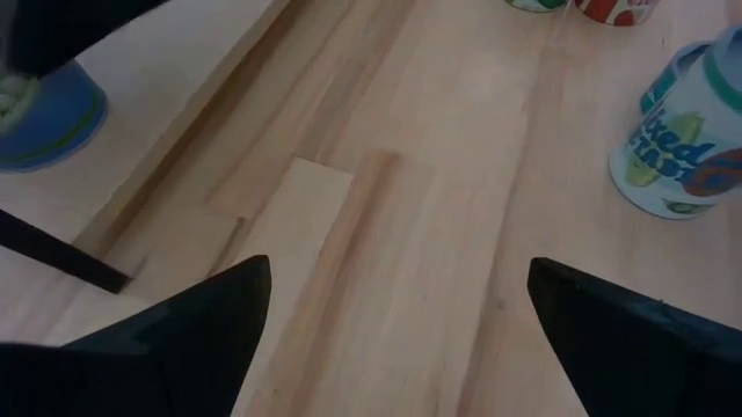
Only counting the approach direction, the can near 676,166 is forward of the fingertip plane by 9 cm.
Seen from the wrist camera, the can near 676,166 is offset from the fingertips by 15 cm right.
